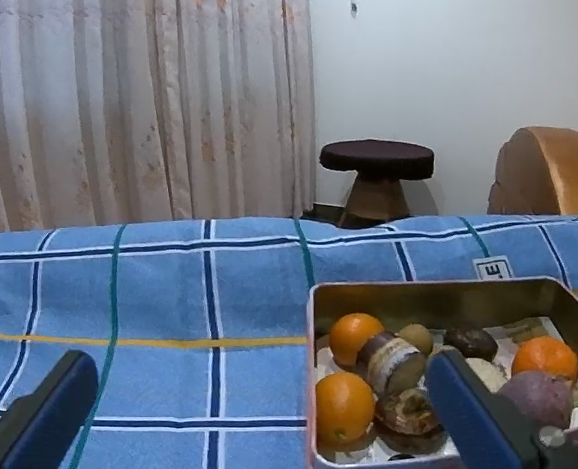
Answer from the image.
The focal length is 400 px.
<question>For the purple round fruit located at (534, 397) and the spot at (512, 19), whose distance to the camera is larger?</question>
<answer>The spot at (512, 19)</answer>
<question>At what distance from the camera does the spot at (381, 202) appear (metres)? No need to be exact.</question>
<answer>2.02 metres</answer>
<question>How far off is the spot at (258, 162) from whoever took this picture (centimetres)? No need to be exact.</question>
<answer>205 centimetres</answer>
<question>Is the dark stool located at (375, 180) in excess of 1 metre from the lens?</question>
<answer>Yes</answer>
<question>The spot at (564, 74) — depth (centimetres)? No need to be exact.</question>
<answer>180 centimetres</answer>
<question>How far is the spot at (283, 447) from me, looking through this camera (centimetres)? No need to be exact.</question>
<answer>19 centimetres</answer>
